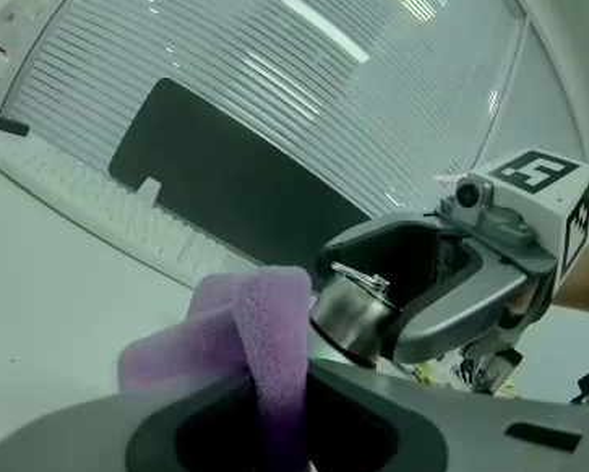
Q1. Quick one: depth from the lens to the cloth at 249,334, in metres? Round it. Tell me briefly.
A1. Looks like 0.09 meters.

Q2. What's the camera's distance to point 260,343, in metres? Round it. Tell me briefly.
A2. Depth: 0.08 meters.

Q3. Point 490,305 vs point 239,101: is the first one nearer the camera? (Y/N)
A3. Y

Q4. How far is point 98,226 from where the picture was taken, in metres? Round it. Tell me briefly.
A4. 0.24 meters or so.

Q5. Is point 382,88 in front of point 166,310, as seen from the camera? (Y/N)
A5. N

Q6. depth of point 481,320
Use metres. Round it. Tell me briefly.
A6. About 0.11 meters from the camera.

